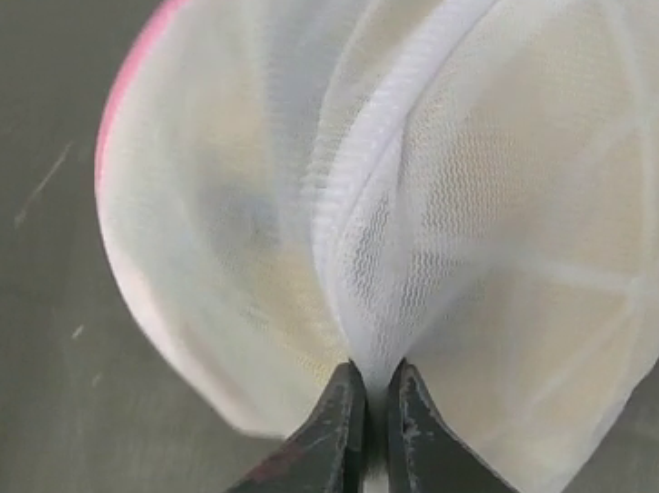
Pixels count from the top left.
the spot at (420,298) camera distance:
5.8 inches
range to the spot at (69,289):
11.7 inches
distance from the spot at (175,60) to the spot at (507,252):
3.7 inches
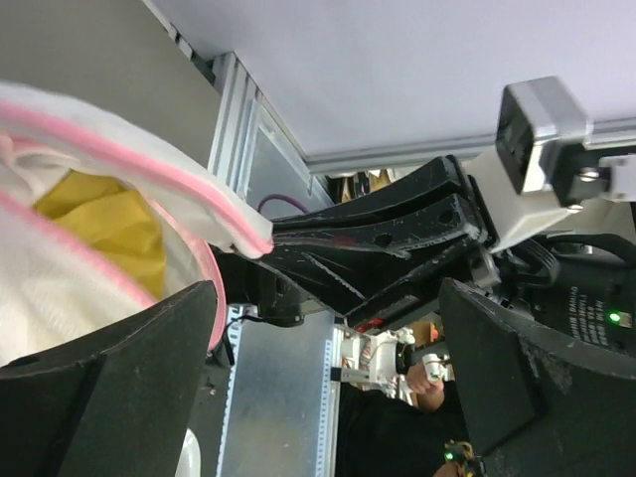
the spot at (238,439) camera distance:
20.4 inches
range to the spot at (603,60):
20.0 inches
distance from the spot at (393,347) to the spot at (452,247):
37.0 inches
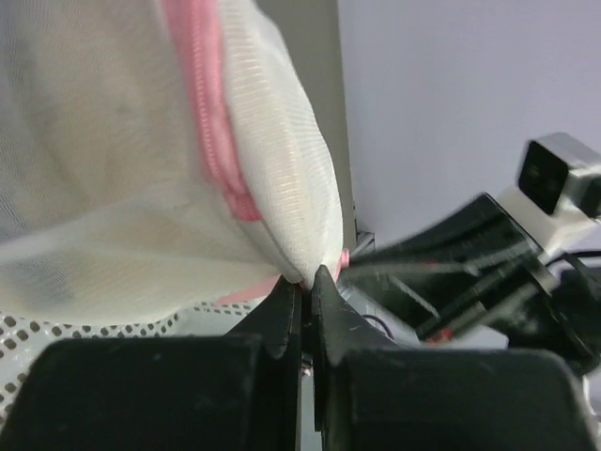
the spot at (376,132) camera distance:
28.2 inches
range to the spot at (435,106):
25.1 inches
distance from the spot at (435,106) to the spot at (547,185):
17.7 inches
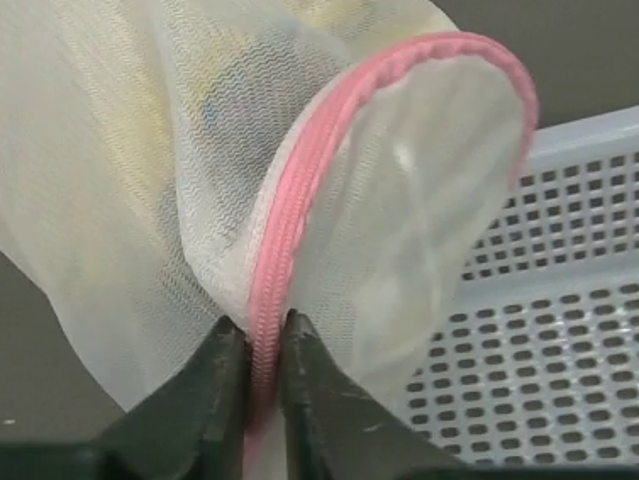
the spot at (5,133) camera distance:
6.6 inches
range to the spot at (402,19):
7.3 inches
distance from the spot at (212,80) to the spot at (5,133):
2.4 inches
